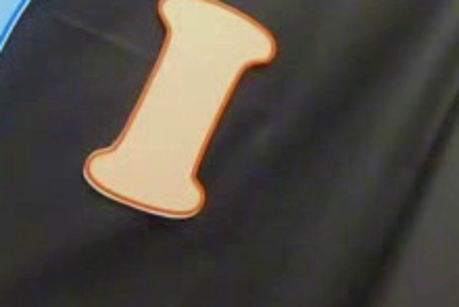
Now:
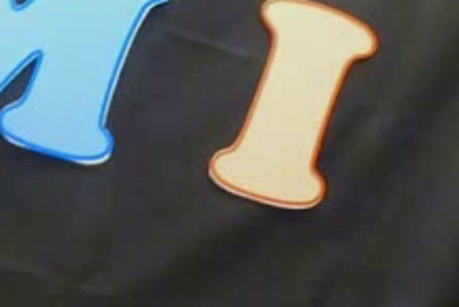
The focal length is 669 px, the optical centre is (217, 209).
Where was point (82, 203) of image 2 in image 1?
out of view
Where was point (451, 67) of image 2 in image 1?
[351, 82]
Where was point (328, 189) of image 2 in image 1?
[209, 199]
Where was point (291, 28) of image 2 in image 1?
[187, 25]
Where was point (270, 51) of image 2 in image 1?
[161, 48]
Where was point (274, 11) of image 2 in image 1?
[171, 6]
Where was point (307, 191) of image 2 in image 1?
[186, 200]
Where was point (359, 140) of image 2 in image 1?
[247, 151]
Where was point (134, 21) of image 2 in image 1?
[19, 4]
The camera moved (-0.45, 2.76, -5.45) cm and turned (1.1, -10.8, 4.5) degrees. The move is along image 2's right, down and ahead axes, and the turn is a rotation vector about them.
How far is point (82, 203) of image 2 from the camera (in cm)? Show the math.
In image 1: out of view, so can't triangulate
Estimated depth ~ 77.1 cm
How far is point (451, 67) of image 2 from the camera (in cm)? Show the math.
In image 1: (351, 82)
Lens distortion: too large to triangulate
Estimated depth ~ 85.8 cm
